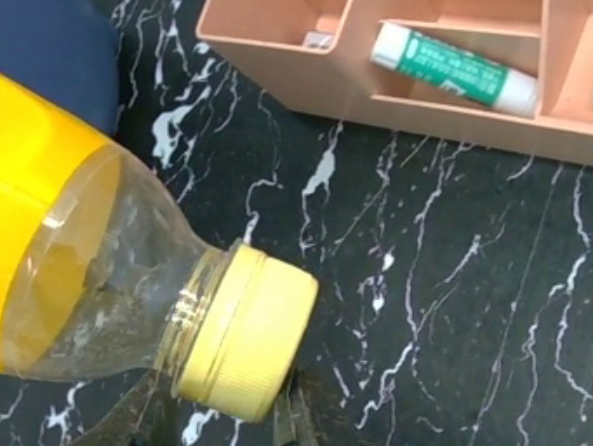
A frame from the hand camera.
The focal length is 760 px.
Image question: is the yellow cap at <254, 321> up or down from the green label?
Down.
Someone wants to drag the yellow cap at <254, 321> to the green label. Do they drag it right or left in the picture?
Right.
Judging by depth from the camera, is the green label closer or farther than the yellow cap at <254, 321>?
Farther.
From this view, does the yellow cap at <254, 321> appear narrower than 3.6 cm?
Yes.
